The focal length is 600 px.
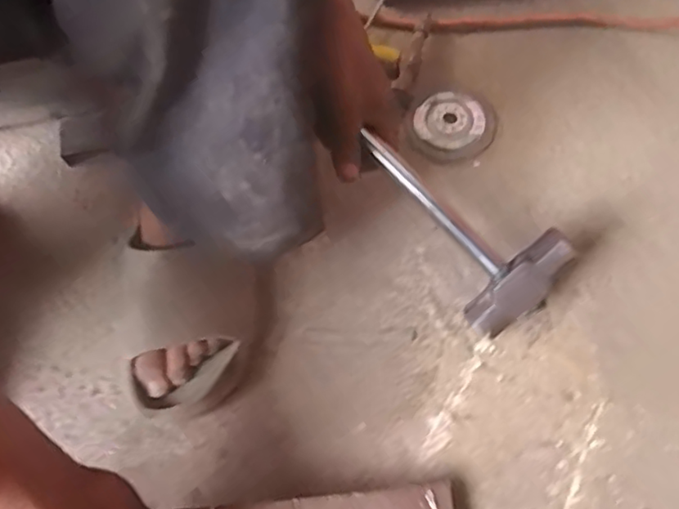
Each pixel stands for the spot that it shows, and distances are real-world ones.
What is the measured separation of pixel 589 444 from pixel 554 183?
0.252m

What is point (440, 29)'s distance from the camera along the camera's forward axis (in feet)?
2.229

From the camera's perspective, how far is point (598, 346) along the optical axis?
0.540 m

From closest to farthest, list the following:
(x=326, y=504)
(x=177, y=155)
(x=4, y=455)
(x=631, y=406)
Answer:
(x=4, y=455) < (x=177, y=155) < (x=326, y=504) < (x=631, y=406)

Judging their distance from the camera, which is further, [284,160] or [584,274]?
[584,274]

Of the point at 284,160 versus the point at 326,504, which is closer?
the point at 284,160

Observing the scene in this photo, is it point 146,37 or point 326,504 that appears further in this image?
point 326,504

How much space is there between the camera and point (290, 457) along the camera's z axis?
1.709ft

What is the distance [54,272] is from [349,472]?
343 mm

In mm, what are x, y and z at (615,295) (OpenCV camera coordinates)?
(260, 39, 555)

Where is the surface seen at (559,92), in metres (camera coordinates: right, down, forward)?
(0.239, -0.176, 0.642)

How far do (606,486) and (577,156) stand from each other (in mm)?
318

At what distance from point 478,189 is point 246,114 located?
334 mm

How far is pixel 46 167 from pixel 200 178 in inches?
12.49

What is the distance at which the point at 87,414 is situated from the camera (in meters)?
0.547

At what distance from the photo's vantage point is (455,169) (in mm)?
612

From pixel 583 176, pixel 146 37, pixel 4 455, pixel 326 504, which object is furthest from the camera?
pixel 583 176

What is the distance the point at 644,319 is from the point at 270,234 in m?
0.357

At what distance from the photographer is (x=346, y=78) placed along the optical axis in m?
0.472

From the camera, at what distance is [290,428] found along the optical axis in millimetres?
532

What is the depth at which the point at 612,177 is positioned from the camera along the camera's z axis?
0.596m

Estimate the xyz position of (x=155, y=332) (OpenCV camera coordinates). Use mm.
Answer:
(-155, 66, 520)

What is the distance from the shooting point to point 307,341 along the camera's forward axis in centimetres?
55.8
